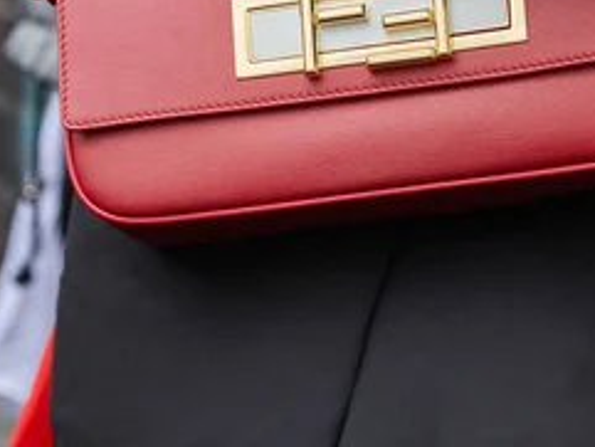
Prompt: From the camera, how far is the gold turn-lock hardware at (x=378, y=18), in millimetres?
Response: roughly 1188 mm

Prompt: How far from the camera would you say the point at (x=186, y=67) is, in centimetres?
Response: roughly 120.9 cm

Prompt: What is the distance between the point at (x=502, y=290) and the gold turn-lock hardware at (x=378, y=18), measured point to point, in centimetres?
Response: roughly 12.6 cm

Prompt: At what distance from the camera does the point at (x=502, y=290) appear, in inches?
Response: roughly 47.7 in

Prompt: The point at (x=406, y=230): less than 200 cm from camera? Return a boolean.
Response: true

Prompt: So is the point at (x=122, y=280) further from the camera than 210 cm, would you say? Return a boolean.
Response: false

